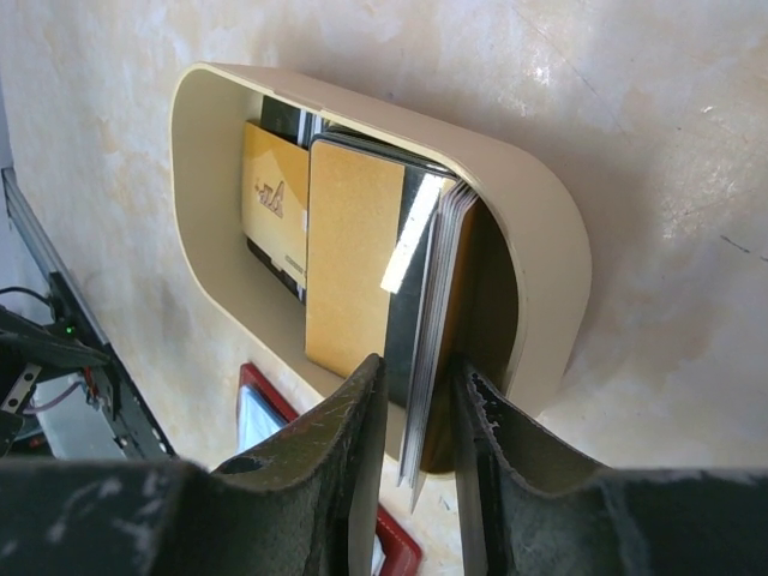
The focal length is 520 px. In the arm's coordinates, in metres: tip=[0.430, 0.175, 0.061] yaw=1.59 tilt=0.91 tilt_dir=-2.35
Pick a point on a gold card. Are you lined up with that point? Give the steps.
Gold card: at (274, 165)
Going straight down, the gripper lands at: (418, 363)
Error right in the picture: about -0.108 m
Error up in the picture: about 0.052 m
Picture right, in the arm's axes = (cos(yaw), sin(yaw)) = (cos(1.59), sin(1.59)) = (-0.019, 1.000)
Picture up, in the arm's axes = (-sin(yaw), cos(yaw)) = (-1.000, -0.019)
Move = error right * picture right + error up * picture up = -0.108 * (-0.019, 1.000) + 0.052 * (-1.000, -0.019) = (-0.050, -0.109) m
Target = tip + move = (0.430, 0.175) + (-0.050, -0.109) = (0.380, 0.066) m
Length of the move = sqrt((-0.050)^2 + (-0.109)^2) = 0.120 m
Lined up (within 0.02 m)? 0.120 >= 0.02, so no
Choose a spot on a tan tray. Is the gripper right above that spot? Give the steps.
Tan tray: at (204, 150)
Going straight down, the gripper lands at: (418, 363)
Error right in the picture: about -0.144 m
Error up in the picture: about 0.058 m
Picture right, in the arm's axes = (cos(yaw), sin(yaw)) = (cos(1.59), sin(1.59)) = (-0.019, 1.000)
Picture up, in the arm's axes = (-sin(yaw), cos(yaw)) = (-1.000, -0.019)
Move = error right * picture right + error up * picture up = -0.144 * (-0.019, 1.000) + 0.058 * (-1.000, -0.019) = (-0.055, -0.145) m
Target = tip + move = (0.430, 0.175) + (-0.055, -0.145) = (0.375, 0.030) m
Length of the move = sqrt((-0.055)^2 + (-0.145)^2) = 0.155 m
Lined up (within 0.02 m)? 0.155 >= 0.02, so no
